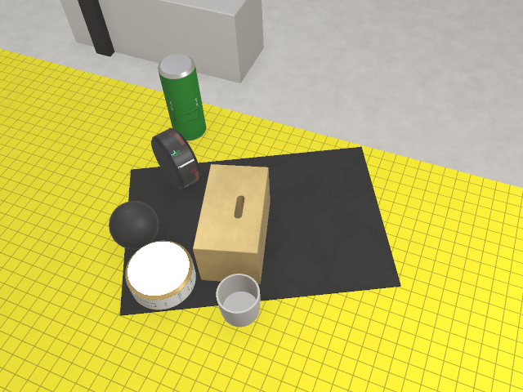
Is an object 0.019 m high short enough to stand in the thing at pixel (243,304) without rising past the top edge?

Yes

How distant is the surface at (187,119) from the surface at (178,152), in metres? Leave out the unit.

0.097

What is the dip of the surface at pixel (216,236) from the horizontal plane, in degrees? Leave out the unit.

0

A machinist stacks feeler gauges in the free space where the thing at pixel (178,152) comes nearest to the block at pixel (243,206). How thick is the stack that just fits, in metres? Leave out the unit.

0.026

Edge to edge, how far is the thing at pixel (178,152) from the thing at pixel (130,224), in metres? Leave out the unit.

0.053

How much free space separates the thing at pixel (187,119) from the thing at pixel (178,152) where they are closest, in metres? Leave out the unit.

0.033

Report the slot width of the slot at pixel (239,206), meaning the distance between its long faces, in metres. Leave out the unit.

0.010

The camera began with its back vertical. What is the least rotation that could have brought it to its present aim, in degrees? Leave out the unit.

53

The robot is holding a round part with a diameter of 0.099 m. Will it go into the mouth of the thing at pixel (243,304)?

No

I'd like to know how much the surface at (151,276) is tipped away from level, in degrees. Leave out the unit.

0

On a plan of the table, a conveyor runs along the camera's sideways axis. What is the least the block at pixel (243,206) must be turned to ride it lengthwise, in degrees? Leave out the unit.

84

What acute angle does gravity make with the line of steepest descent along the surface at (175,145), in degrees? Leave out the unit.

71

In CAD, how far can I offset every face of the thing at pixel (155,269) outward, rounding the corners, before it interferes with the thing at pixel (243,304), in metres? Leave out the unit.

0.041

